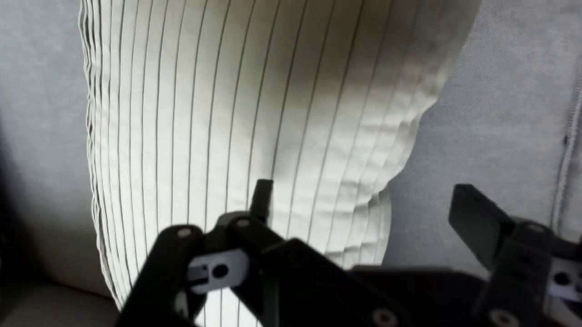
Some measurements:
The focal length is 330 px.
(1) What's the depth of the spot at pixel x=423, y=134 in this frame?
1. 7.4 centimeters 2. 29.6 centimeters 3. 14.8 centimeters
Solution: 2
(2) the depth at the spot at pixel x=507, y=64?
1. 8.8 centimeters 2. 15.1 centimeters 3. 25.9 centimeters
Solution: 3
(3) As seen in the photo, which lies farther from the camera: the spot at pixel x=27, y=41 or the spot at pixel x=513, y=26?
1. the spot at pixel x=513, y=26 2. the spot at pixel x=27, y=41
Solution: 2
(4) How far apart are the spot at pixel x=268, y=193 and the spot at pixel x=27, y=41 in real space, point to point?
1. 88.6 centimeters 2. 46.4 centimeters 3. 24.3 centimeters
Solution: 2
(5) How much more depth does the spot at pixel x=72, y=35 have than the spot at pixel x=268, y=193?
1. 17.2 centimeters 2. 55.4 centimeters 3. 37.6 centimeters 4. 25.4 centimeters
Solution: 4
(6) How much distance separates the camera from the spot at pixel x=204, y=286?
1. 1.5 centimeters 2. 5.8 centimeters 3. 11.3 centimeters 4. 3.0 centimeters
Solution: 3
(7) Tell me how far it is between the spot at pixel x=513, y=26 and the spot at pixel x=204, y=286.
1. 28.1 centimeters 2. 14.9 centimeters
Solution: 1
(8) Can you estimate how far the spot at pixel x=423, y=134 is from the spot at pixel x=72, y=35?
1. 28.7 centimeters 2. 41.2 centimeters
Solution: 2
